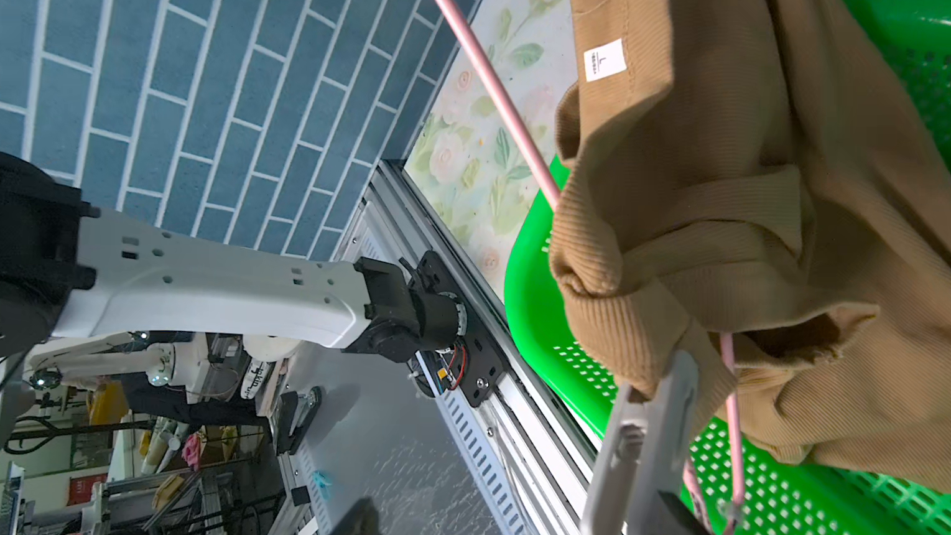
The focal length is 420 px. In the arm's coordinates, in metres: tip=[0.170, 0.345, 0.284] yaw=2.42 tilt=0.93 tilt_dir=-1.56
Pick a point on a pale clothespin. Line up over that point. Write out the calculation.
Pale clothespin: pixel (632, 456)
Going straight down, the gripper lands at: (743, 417)
Offset right in the picture ≈ 0.017 m (measured parallel to the ground, though from here the point appears left of the landing spot)
Offset up in the picture ≈ 0.010 m (measured parallel to the ground, though from here the point appears below the landing spot)
Picture right, in the arm's axes = (cos(yaw), sin(yaw)) = (cos(2.42), sin(2.42)) = (-0.751, 0.661)
Picture up, in the arm's axes = (-sin(yaw), cos(yaw)) = (-0.661, -0.751)
Move = offset right · picture right + offset up · picture up = 0.017 · (-0.751, 0.661) + 0.010 · (-0.661, -0.751) = (-0.019, 0.004) m
New position = tip + move = (0.170, 0.345) + (-0.019, 0.004) = (0.151, 0.349) m
Distance to move = √((-0.019)² + 0.004²) = 0.019 m
Lined up to begin with (within 0.02 m)? 0.019 < 0.02, so yes
